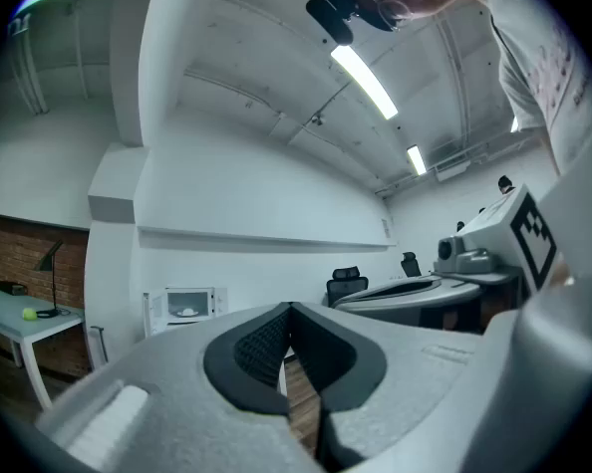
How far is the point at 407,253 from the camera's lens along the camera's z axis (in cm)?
249.5

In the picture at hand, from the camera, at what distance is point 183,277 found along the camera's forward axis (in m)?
1.135

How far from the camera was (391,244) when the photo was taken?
153.62 inches

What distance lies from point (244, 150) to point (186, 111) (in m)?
0.956

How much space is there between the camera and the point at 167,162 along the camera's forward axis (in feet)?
3.579

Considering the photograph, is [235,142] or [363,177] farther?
[363,177]

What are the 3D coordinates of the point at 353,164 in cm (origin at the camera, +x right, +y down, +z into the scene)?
(126.0, -156.4, 297.8)

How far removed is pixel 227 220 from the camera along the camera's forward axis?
1366 millimetres

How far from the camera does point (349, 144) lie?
8.569 feet

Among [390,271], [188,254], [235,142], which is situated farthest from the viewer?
[390,271]

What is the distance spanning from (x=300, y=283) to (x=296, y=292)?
0.128 meters

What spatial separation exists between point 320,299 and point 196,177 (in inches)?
83.20

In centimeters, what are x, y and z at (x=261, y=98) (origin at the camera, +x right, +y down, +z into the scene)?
(-45.8, -186.5, 154.5)

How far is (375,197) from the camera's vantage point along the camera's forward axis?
4041 millimetres

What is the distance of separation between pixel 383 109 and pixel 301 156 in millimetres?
1447

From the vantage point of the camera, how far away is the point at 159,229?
100.4cm

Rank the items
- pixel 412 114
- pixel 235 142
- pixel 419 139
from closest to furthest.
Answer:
pixel 235 142, pixel 412 114, pixel 419 139

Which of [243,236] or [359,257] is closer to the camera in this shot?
[243,236]

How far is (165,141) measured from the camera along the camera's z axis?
109.2 centimetres

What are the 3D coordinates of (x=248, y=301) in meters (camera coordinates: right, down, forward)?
(-0.483, 0.670, 1.446)

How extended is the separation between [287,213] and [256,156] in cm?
86.6

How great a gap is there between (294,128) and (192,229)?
2042mm

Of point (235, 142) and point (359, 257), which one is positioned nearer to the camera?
point (235, 142)
